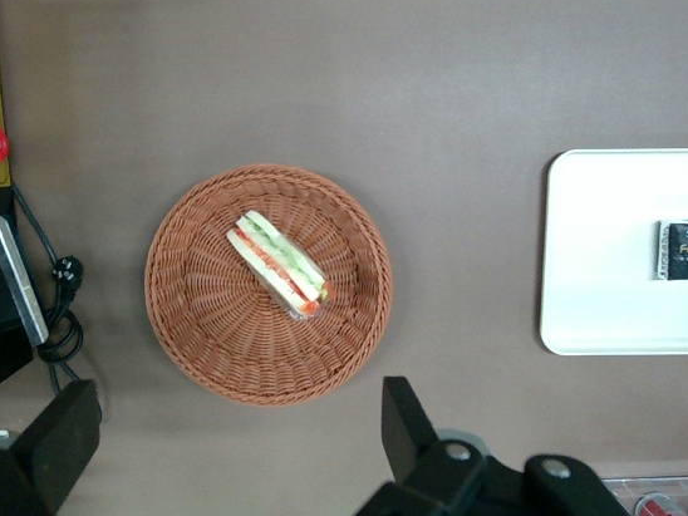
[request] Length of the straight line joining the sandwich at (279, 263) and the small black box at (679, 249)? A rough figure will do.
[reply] 50 cm.
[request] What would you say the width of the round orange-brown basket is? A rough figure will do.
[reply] 29 cm.
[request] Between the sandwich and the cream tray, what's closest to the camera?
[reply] The sandwich.
